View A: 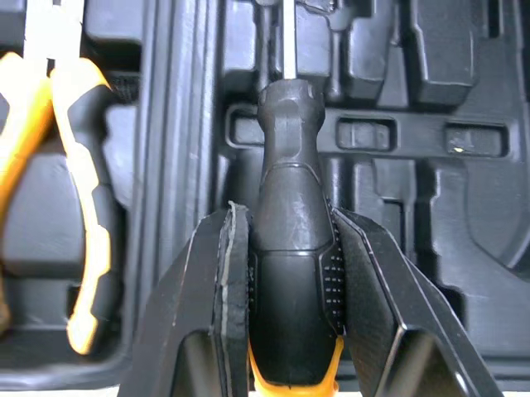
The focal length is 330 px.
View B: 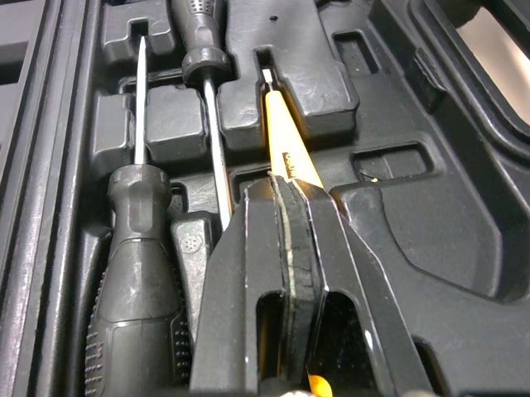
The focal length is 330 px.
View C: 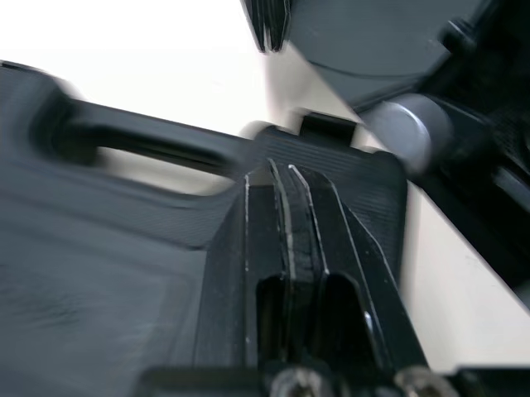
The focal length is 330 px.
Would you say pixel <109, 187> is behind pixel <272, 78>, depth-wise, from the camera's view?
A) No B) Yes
A
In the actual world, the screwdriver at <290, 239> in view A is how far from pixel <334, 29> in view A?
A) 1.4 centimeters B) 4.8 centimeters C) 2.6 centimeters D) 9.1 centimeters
D
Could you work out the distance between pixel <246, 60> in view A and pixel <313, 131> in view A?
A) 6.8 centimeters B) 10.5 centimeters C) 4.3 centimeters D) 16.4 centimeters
C
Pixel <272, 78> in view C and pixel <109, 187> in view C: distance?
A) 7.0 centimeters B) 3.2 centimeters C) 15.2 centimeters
C
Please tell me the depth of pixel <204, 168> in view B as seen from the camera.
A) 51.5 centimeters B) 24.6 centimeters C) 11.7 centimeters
C
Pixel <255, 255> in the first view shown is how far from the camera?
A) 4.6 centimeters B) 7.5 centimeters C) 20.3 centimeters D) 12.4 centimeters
B
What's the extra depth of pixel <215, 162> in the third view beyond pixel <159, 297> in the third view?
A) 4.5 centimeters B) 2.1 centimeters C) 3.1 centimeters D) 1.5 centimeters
A
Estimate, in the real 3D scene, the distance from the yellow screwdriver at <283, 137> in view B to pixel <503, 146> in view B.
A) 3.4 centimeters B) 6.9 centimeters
B
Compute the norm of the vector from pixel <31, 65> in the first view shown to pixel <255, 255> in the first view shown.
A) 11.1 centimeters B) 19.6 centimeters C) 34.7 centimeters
A
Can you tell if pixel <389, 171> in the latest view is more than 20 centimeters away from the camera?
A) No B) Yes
A
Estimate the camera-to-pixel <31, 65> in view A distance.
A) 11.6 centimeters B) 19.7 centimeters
A
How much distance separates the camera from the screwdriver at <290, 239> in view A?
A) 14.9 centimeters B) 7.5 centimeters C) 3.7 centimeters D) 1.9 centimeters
B
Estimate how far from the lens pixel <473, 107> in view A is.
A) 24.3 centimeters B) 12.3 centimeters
B
